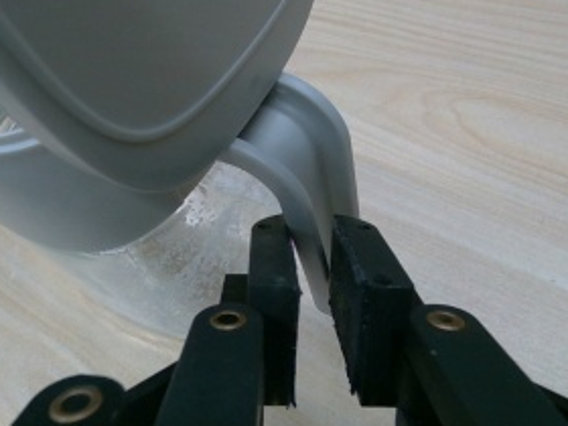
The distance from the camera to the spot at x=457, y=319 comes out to 2.8 inches.
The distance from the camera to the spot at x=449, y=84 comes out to 8.4 inches.
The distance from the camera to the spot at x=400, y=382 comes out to 2.9 inches.
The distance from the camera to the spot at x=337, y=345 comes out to 6.0 inches.
